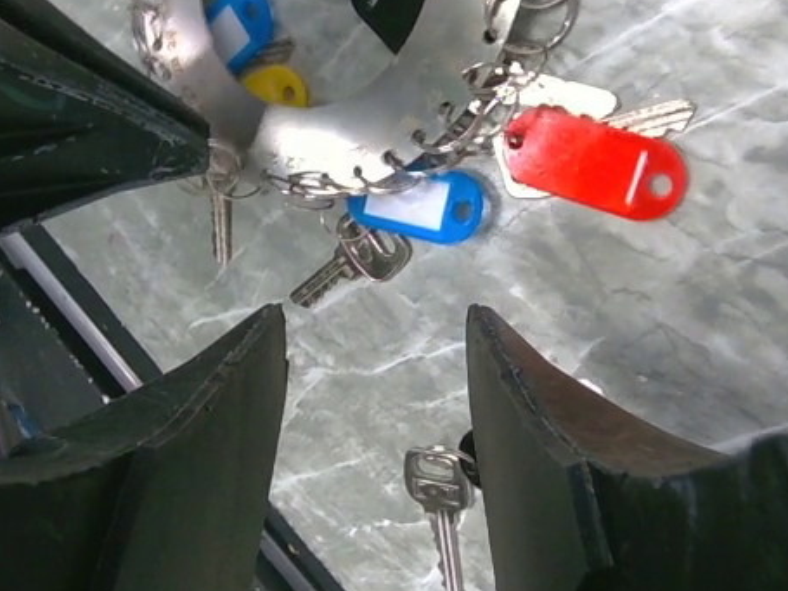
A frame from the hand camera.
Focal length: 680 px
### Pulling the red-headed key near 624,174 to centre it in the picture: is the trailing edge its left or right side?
right

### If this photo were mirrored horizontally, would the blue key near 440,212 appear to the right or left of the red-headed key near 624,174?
right

